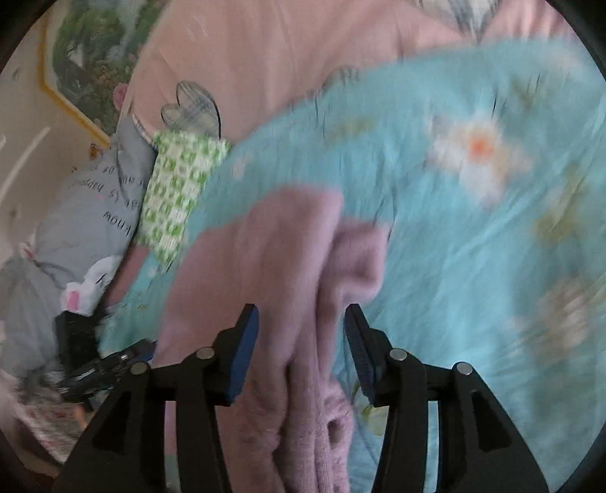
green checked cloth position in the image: x=174, y=190
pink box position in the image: not in this picture
